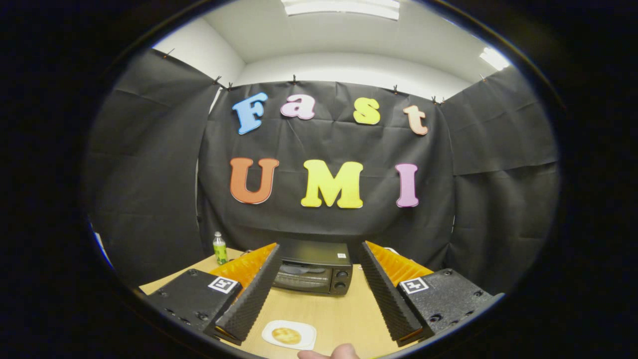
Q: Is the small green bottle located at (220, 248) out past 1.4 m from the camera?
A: No
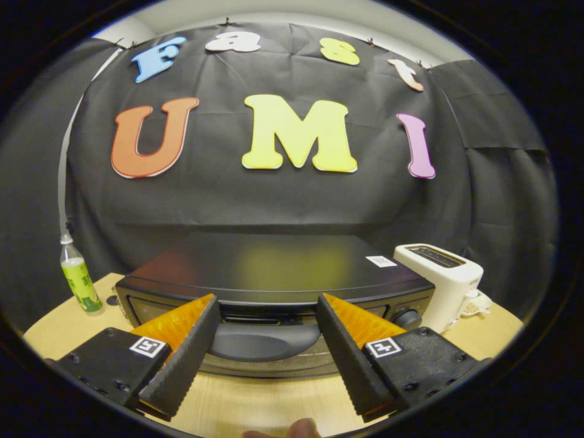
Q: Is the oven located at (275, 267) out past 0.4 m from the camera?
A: No
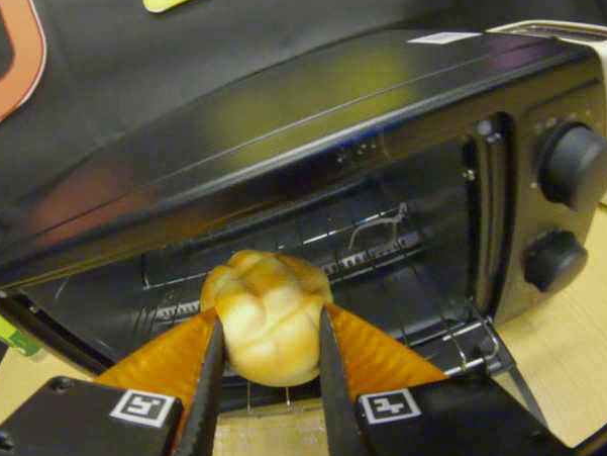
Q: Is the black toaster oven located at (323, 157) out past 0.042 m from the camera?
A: Yes
